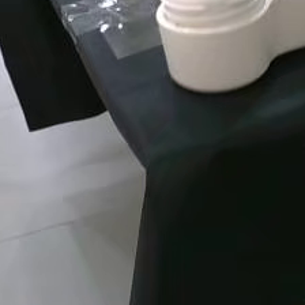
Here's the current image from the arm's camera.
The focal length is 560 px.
### For this image, determine the depth of the round socket near column 217, row 30. Spell it out.
Twenty-six centimetres.

### i need the depth for the spot at column 184, row 89
Spell it out.
Twenty-eight centimetres.

### Tell me the distance from the viewpoint to the spot at column 154, row 174. Spell it out.
Twenty-five centimetres.

### Tell me the distance from the viewpoint to the spot at column 240, row 191. Spell it out.
Twenty-six centimetres.

### Would you say the spot at column 113, row 99 or the spot at column 168, row 162 is farther from the camera?
The spot at column 113, row 99.

### What is the depth value of the spot at column 250, row 162? Spell it out.
Twenty-five centimetres.

### Compute the depth of the spot at column 187, row 99 in camera coordinates. Spell it out.
Twenty-seven centimetres.

### The spot at column 113, row 99 to the round socket near column 217, row 30, how far? Spell it out.
Six centimetres.

